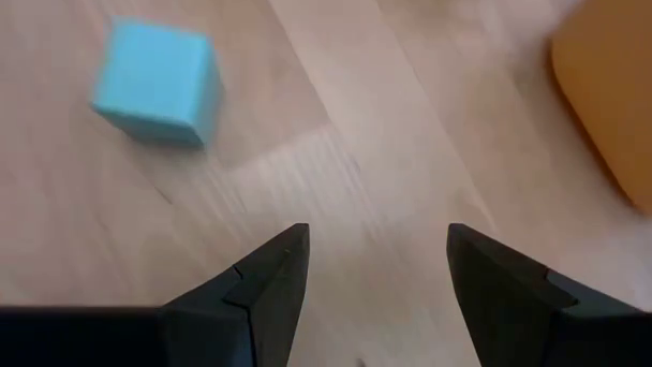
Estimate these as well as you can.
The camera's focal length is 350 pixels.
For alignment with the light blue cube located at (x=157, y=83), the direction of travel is left.
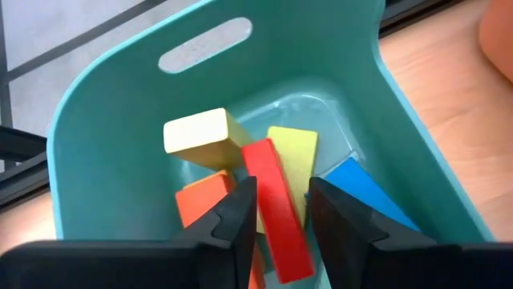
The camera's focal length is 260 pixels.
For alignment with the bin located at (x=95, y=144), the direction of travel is left.
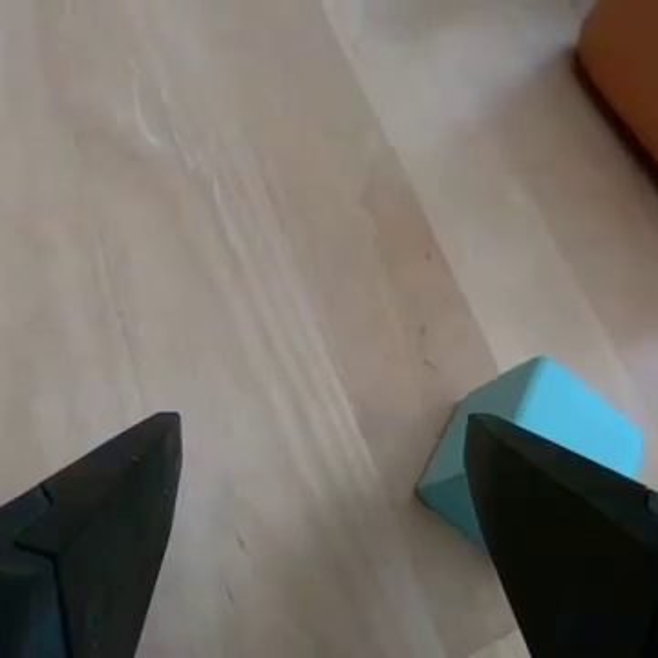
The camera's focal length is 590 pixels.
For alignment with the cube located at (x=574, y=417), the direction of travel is right.
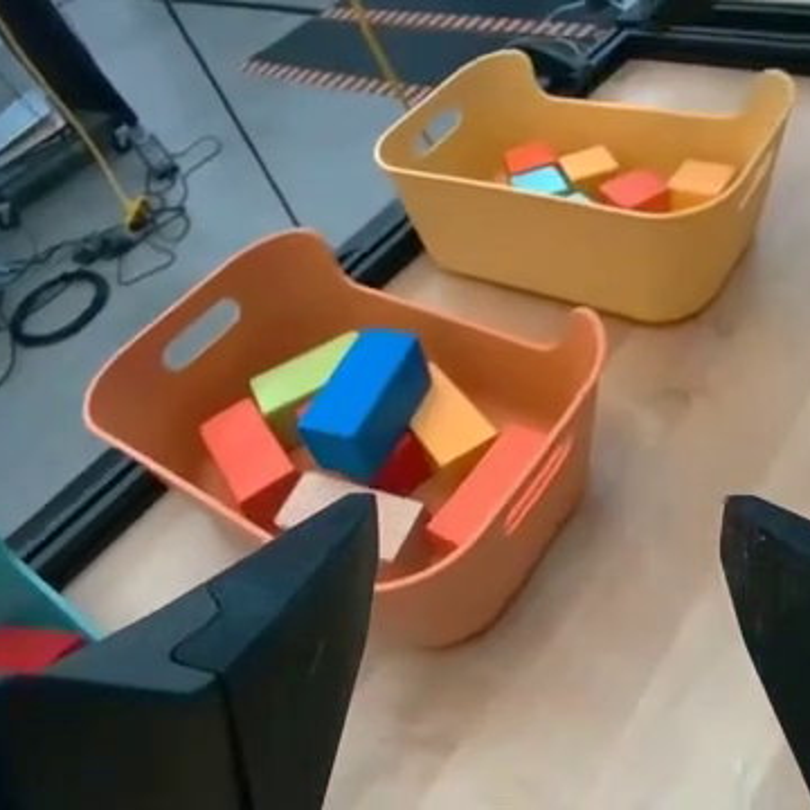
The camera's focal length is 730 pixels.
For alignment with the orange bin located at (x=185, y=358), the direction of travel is left.
